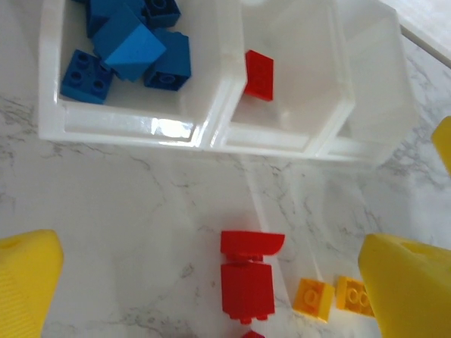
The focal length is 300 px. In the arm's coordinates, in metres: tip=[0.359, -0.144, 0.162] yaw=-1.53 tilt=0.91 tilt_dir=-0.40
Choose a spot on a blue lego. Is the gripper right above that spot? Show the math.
Blue lego: at (86, 83)
Where the gripper would land: (112, 241)
Error right in the picture ≈ -0.036 m
Error up in the picture ≈ 0.111 m
Picture right, in the arm's axes = (cos(yaw), sin(yaw)) = (cos(-1.53), sin(-1.53)) = (0.041, -0.999)
Picture up, in the arm's axes = (-sin(yaw), cos(yaw)) = (0.999, 0.041)
Move = error right · picture right + error up · picture up = -0.036 · (0.041, -0.999) + 0.111 · (0.999, 0.041) = (0.109, 0.041) m
Target = tip + move = (0.359, -0.144) + (0.109, 0.041) = (0.468, -0.103) m
Distance to move = √(0.109² + 0.041²) = 0.116 m
Lined up (within 0.02 m)? 0.116 ≥ 0.02, so no
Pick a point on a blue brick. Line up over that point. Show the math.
Blue brick: at (126, 46)
Where the gripper would land: (112, 241)
Error right in the picture ≈ -0.015 m (as if seen from straight overhead; perspective puts the point's pixel right of the landing spot)
Error up in the picture ≈ 0.133 m
Picture right, in the arm's axes = (cos(yaw), sin(yaw)) = (cos(-1.53), sin(-1.53)) = (0.041, -0.999)
Picture up, in the arm's axes = (-sin(yaw), cos(yaw)) = (0.999, 0.041)
Move = error right · picture right + error up · picture up = -0.015 · (0.041, -0.999) + 0.133 · (0.999, 0.041) = (0.132, 0.020) m
Target = tip + move = (0.359, -0.144) + (0.132, 0.020) = (0.491, -0.124) m
Distance to move = √(0.132² + 0.020²) = 0.134 m
Lined up already (within 0.02 m)? 0.134 ≥ 0.02, so no
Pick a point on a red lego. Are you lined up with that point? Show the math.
Red lego: at (259, 65)
Where the gripper would land: (112, 241)
Error right in the picture ≈ 0.120 m
Error up in the picture ≈ 0.171 m
Picture right, in the arm's axes = (cos(yaw), sin(yaw)) = (cos(-1.53), sin(-1.53)) = (0.041, -0.999)
Picture up, in the arm's axes = (-sin(yaw), cos(yaw)) = (0.999, 0.041)
Move = error right · picture right + error up · picture up = 0.120 · (0.041, -0.999) + 0.171 · (0.999, 0.041) = (0.176, -0.113) m
Target = tip + move = (0.359, -0.144) + (0.176, -0.113) = (0.535, -0.257) m
Distance to move = √(0.176² + (-0.113)²) = 0.209 m
Lined up (within 0.02 m)? 0.209 ≥ 0.02, so no
